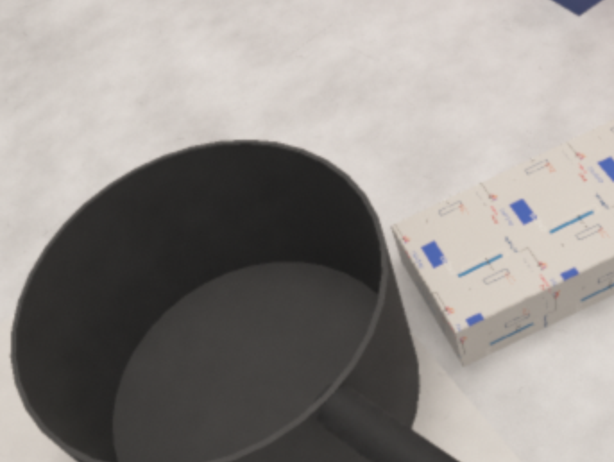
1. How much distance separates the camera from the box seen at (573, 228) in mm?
Close to 512 mm.
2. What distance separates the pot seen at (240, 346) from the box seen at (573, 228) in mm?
Around 212 mm, point to point.
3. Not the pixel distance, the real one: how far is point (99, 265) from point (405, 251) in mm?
181 mm or so.
